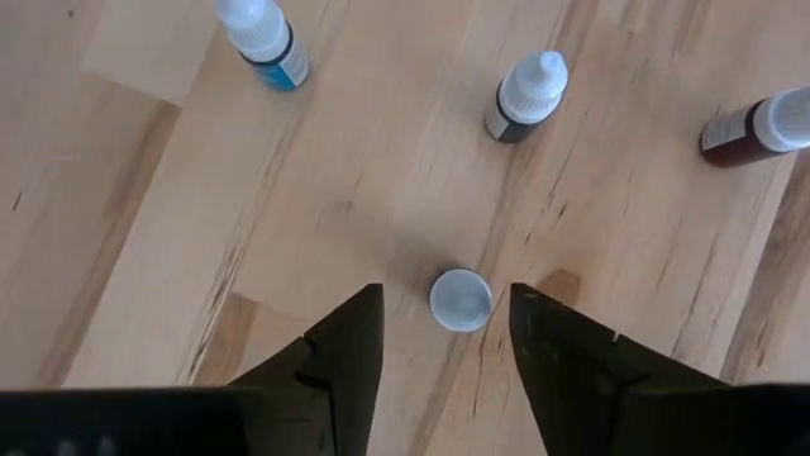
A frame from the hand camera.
How far vertically does the white-capped bottle at pixel x=761, y=132 sit from the gripper's forward line, in the gripper's own frame (millimeters)? Up: 40 mm.
How far vertically does the small bottle at pixel x=533, y=84 sit from the gripper's forward line, in the gripper's own frame (millimeters)? Up: 54 mm.
If I'm looking through this camera, how far away is the white-capped bottle at pixel x=761, y=132 (millimeters)? 124 mm.
Horizontal alignment with the white-capped bottle at pixel x=761, y=132 requires moving which way, left or right? Right.
